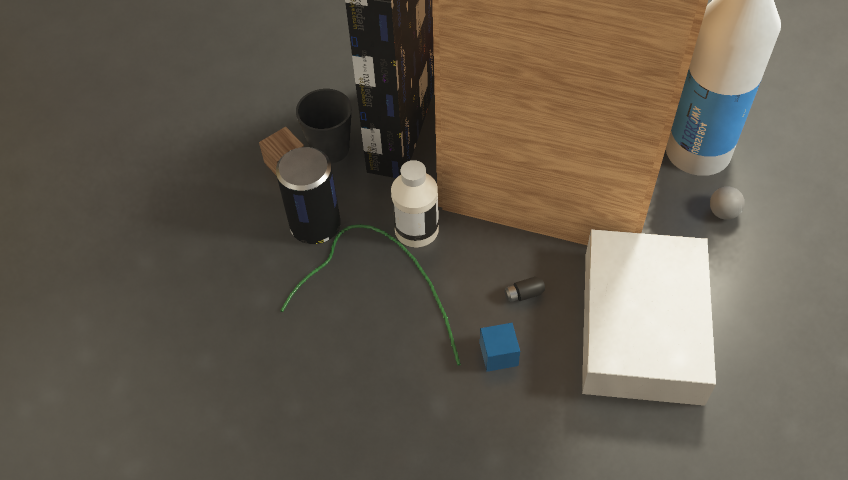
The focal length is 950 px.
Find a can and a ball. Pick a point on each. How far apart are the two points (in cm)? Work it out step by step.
Can: at (309, 195), depth ≈ 111.9 cm
Ball: at (727, 203), depth ≈ 118.1 cm
Gap in the image plane ≈ 51.5 cm
Depth gap = 118.1 − 111.9 = 6.2 cm
Total distance = √(gap in the image plane² + depth gap²) = √(51.5² + 6.2²) = 51.9 cm
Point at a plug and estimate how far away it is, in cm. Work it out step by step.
Pixel: (525, 289)
Edges: (505, 295), (543, 284)
Size in the image = √((543 − 505)² + (295 − 284)²) = 40 px
True size ≈ 4.8 cm
Distance = focal length × true size ÷ size in the image = 950 × 4.8 ÷ 40 = 114.0 cm
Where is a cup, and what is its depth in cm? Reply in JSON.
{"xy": [325, 116], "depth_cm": 128.1}
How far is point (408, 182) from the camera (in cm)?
111.3
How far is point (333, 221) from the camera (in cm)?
118.7
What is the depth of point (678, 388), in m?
1.042
